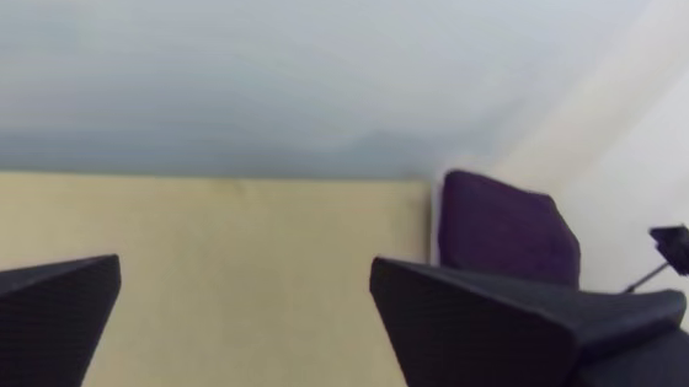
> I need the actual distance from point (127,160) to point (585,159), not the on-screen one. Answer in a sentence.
That's roughly 68 inches.
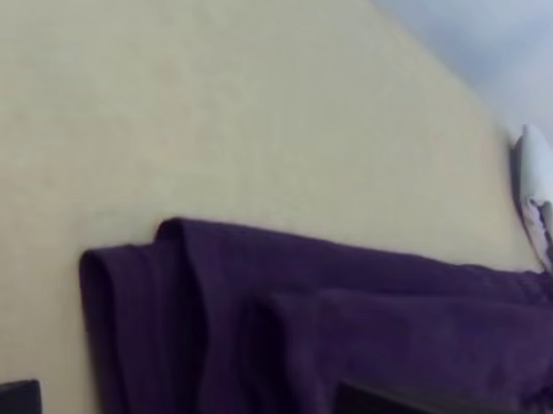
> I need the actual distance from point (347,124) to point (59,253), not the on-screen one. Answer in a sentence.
That's roughly 9 inches.
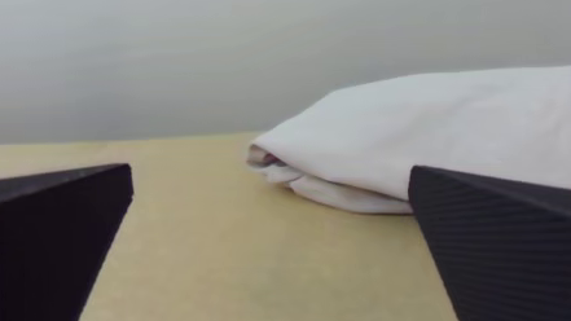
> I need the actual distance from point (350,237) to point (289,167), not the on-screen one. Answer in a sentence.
That's roughly 3 inches.
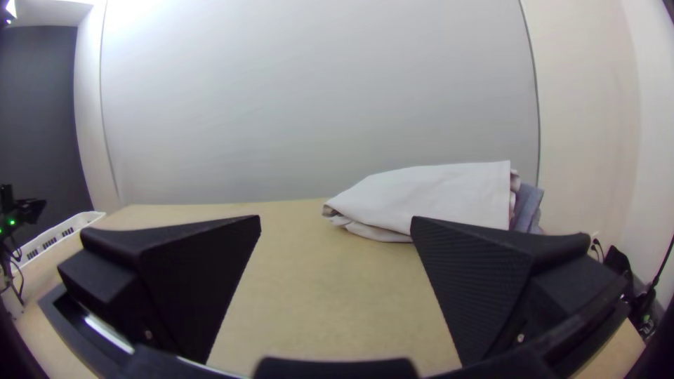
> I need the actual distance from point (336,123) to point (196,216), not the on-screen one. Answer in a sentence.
That's roughly 18 inches.
